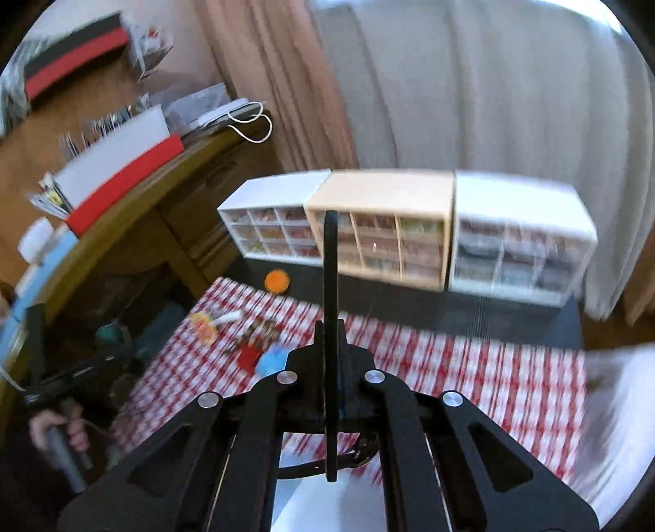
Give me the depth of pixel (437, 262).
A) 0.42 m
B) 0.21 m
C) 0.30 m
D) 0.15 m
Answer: C
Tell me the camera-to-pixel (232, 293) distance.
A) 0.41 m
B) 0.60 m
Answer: A
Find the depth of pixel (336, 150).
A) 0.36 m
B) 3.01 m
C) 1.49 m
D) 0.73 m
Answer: D
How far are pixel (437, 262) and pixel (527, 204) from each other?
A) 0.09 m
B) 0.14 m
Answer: B
